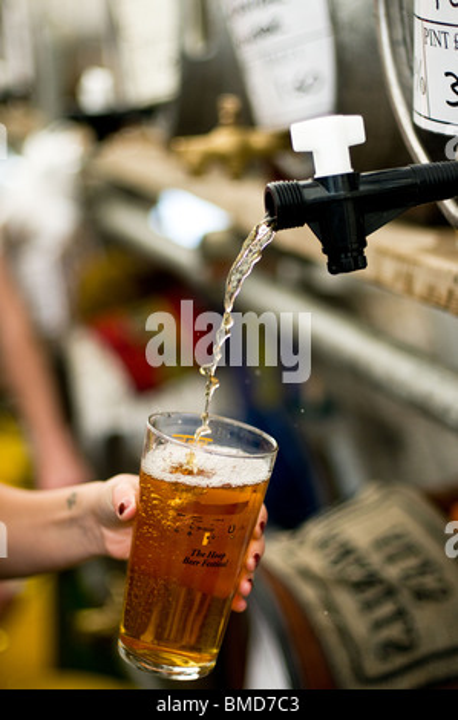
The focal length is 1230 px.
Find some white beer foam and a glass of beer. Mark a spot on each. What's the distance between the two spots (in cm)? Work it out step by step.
White beer foam: at (206, 466), depth ≈ 72.4 cm
Glass of beer: at (192, 541), depth ≈ 72.8 cm
Offset across the image ≈ 4.5 cm
Depth offset = 72.8 - 72.4 = 0.4 cm
Distance = √(offset across the image² + depth offset²) = √(4.5² + 0.4²) = 4.5 cm
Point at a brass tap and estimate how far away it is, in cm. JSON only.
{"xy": [229, 143], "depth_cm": 110.9}
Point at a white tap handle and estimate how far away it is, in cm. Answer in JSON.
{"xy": [330, 141], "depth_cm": 68.0}
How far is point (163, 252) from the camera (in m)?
1.509
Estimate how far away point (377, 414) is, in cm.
142.9
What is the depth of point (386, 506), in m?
0.989
